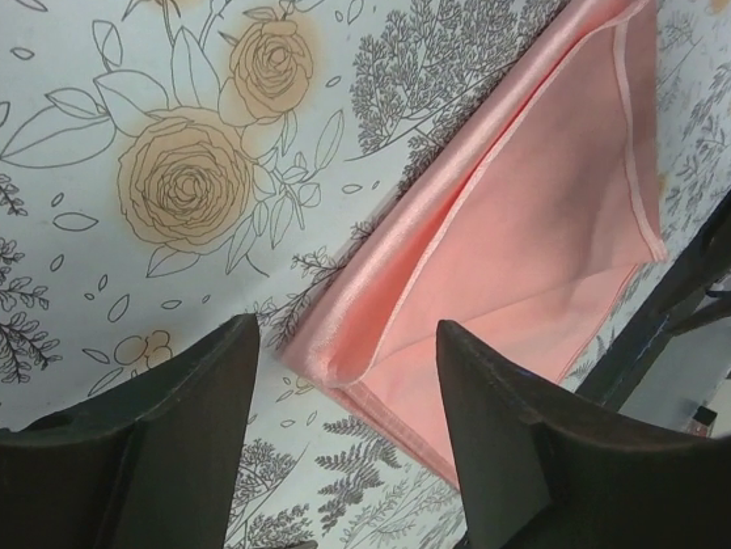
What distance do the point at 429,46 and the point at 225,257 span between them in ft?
0.336

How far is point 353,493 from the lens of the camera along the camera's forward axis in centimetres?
25.5

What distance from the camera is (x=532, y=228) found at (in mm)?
266

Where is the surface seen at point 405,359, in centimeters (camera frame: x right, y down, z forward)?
(1.8, 3.9, 23.6)

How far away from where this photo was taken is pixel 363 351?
19.5cm

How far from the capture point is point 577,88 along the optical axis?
244 mm

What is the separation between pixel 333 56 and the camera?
6.17 inches

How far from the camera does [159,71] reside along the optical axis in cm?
12.5

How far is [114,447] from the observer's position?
0.061m

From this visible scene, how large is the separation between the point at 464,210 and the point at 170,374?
0.501 feet

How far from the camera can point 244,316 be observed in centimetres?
14.3

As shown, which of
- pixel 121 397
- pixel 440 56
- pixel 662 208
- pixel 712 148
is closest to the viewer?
pixel 121 397

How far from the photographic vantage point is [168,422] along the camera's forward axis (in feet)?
0.256

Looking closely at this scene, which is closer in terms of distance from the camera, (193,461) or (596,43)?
(193,461)

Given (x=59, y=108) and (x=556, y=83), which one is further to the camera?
(x=556, y=83)

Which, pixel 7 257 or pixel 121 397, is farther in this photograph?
pixel 7 257

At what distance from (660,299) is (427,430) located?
324 mm

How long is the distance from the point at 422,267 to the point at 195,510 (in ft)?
0.429

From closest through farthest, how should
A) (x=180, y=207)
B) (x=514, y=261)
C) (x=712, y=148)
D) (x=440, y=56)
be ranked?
(x=180, y=207), (x=440, y=56), (x=514, y=261), (x=712, y=148)

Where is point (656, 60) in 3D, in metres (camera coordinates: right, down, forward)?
(0.171, -0.125, 0.302)

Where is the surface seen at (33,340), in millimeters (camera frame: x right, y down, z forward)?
(-85, 17, 129)

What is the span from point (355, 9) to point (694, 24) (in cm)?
27.3

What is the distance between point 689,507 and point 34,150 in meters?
0.133
